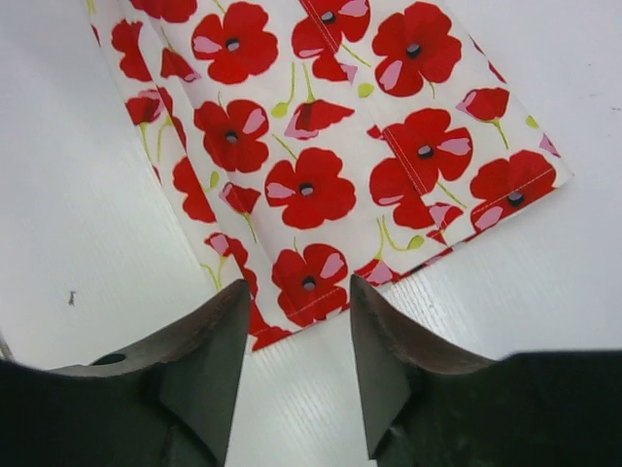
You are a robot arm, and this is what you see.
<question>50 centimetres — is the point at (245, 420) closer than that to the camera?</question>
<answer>Yes</answer>
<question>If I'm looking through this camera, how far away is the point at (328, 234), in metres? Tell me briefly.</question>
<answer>The camera sees the point at (328, 234) at a depth of 0.282 metres.</answer>
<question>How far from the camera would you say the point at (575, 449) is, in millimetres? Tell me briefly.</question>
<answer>From the viewpoint of this photo, the point at (575, 449) is 29 millimetres away.</answer>
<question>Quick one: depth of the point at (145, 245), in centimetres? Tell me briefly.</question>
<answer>The estimated depth of the point at (145, 245) from the camera is 30.2 centimetres.</answer>
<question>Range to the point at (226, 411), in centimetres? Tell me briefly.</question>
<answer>The point at (226, 411) appears at a camera distance of 11.1 centimetres.</answer>
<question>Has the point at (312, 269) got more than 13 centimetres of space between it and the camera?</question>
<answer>Yes</answer>
